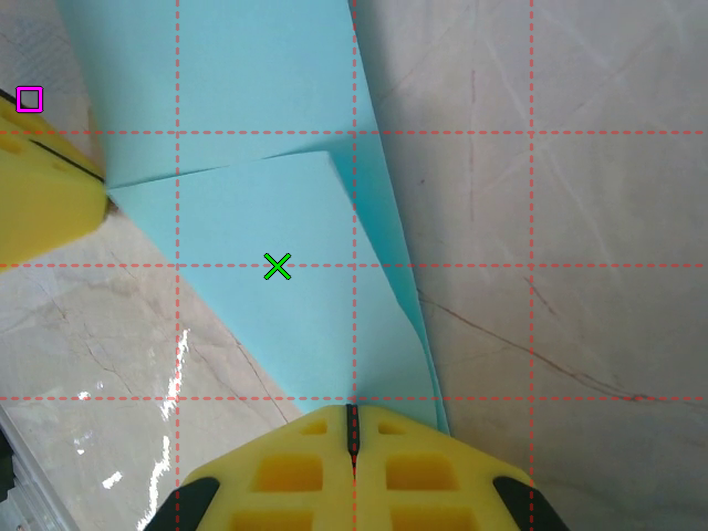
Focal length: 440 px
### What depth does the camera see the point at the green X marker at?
It's roughly 92 millimeters from the lens.

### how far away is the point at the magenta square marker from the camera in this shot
I'd say 152 millimeters.

